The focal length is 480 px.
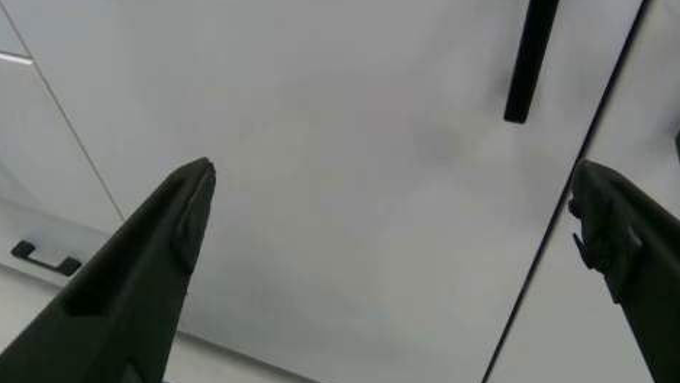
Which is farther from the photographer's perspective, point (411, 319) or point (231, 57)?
point (411, 319)

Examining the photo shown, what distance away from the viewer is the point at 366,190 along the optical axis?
0.308m

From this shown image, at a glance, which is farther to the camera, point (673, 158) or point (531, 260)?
point (531, 260)

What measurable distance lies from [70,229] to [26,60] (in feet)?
0.893

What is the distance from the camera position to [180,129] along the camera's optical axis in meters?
0.339

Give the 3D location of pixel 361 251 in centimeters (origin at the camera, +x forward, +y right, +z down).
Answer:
(35.9, 1.6, 4.6)

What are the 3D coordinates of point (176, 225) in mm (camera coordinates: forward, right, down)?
(98, -33, 7)

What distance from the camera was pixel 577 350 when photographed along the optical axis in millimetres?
351

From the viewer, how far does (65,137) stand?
414mm

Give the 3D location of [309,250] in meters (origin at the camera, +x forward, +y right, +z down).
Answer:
(0.386, -0.025, 0.048)

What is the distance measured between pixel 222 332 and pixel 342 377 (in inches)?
6.61

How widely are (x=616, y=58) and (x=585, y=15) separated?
0.083ft

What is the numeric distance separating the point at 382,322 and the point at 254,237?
0.138m

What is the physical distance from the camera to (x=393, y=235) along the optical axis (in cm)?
33.1

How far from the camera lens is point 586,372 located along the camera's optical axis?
14.53 inches

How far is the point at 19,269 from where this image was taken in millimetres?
827

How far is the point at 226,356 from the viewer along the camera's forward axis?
719mm

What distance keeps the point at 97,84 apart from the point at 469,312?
31.9cm

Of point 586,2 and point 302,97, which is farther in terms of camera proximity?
point 302,97

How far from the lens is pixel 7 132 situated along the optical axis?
451 millimetres

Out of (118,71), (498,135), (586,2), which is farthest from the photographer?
(118,71)

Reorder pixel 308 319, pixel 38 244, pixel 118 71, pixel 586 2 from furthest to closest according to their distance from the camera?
pixel 38 244, pixel 308 319, pixel 118 71, pixel 586 2

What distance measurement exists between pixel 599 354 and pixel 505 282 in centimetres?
10.3
